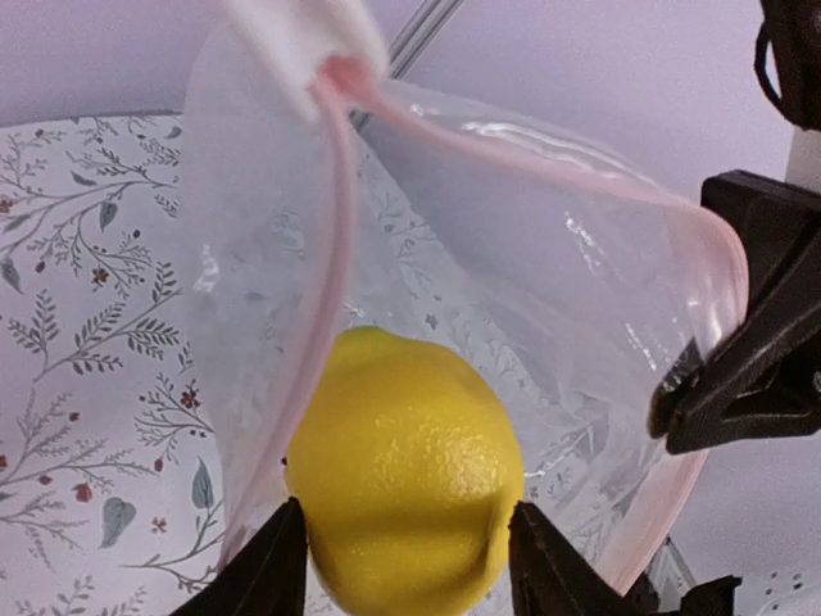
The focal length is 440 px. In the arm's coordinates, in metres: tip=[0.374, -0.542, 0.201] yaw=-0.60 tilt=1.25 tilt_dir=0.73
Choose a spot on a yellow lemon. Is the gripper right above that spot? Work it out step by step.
Yellow lemon: pixel (406, 474)
Where the gripper would land: (407, 523)
Gap right in the picture ≈ -0.013 m
Gap up in the picture ≈ 0.005 m
Picture right, in the arm's axes = (cos(yaw), sin(yaw)) = (cos(-0.60), sin(-0.60)) = (0.825, -0.565)
Picture up, in the arm's axes = (-sin(yaw), cos(yaw)) = (0.565, 0.825)
Move = gap right · picture right + gap up · picture up = -0.013 · (0.825, -0.565) + 0.005 · (0.565, 0.825) = (-0.008, 0.011) m
Goal = tip + move = (0.374, -0.542) + (-0.008, 0.011) = (0.366, -0.531) m
Length of the move = √((-0.008)² + 0.011²) = 0.014 m
Lined up (within 0.02 m)? 0.014 < 0.02, so yes
